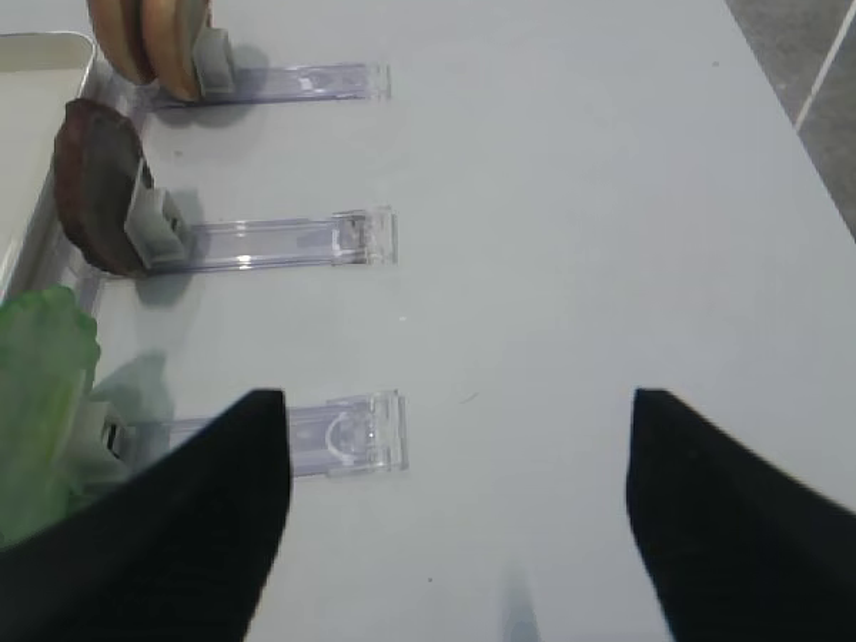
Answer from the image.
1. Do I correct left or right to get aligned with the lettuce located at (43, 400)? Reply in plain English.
The lateral correction needed for the lettuce located at (43, 400) is to the left.
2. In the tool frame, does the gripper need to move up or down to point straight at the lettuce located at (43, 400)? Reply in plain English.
In the gripper frame, the vertical direction toward the lettuce located at (43, 400) is down.
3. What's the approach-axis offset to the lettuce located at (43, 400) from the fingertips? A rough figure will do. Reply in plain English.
The lettuce located at (43, 400) lies ahead of the gripper tips, along the gripper axis, by 14 centimeters.
